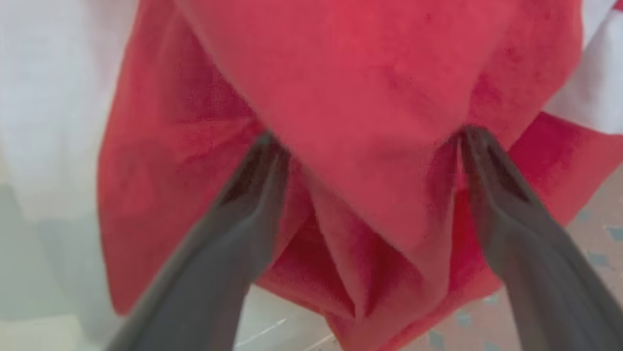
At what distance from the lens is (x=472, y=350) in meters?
0.15

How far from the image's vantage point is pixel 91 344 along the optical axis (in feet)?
0.62

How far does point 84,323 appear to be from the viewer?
0.612 feet

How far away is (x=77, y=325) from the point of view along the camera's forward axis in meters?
0.19

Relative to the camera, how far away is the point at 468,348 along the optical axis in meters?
0.15
